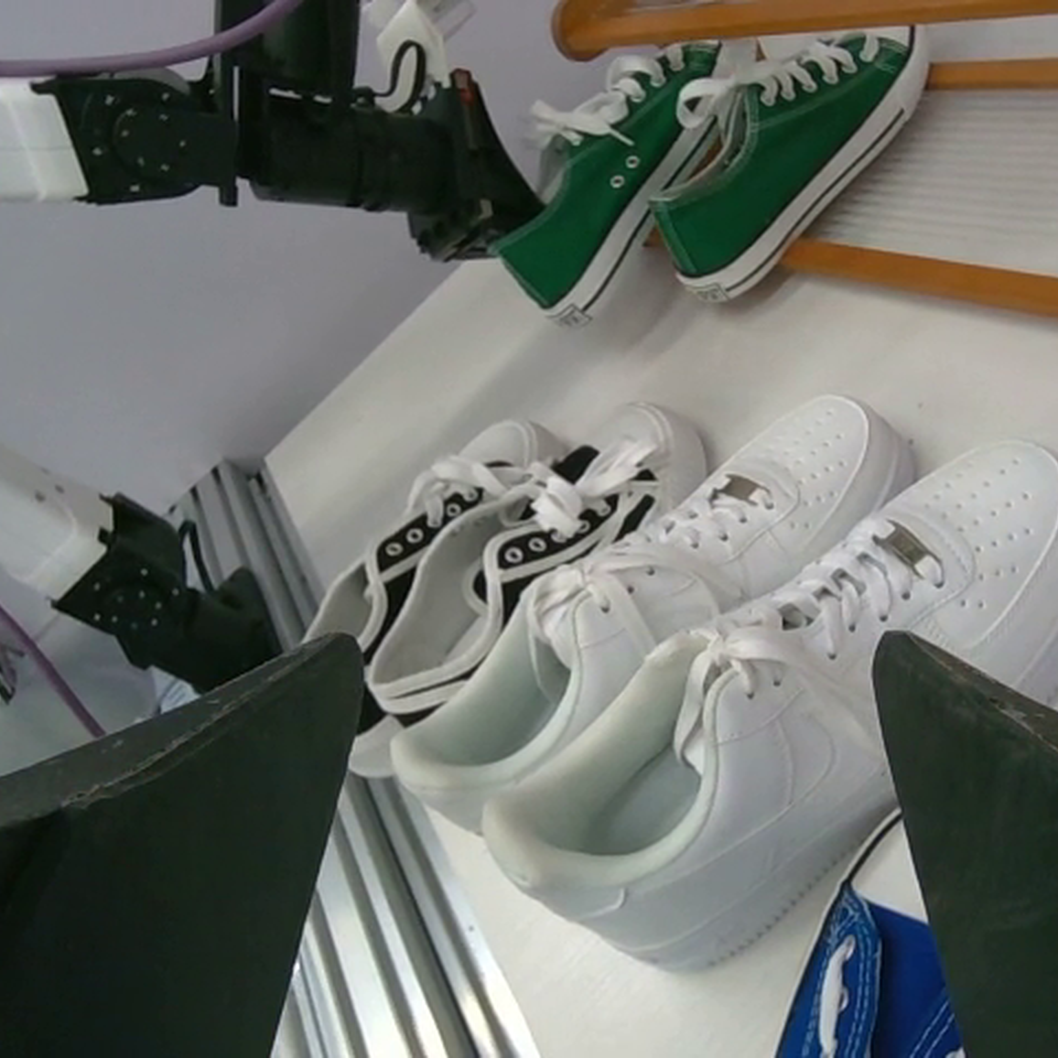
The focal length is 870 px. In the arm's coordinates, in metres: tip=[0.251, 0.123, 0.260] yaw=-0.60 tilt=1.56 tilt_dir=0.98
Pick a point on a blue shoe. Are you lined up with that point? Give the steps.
Blue shoe: pixel (869, 1001)
Where the gripper would land, going straight down: (938, 963)
Gap right in the image: about -0.016 m
Gap up in the image: about -0.019 m
Image right, in the arm's axes = (cos(yaw), sin(yaw)) = (cos(-0.60), sin(-0.60)) = (0.825, -0.565)
Image up, in the arm's axes = (-sin(yaw), cos(yaw)) = (0.565, 0.825)
Move = gap right * image right + gap up * image up = -0.016 * (0.825, -0.565) + (-0.019) * (0.565, 0.825) = (-0.024, -0.007) m
Goal = tip + move = (0.251, 0.123) + (-0.024, -0.007) = (0.227, 0.116) m
Distance to move = sqrt((-0.024)^2 + (-0.007)^2) = 0.025 m
Lined up (within 0.02 m)? 0.025 >= 0.02, so no
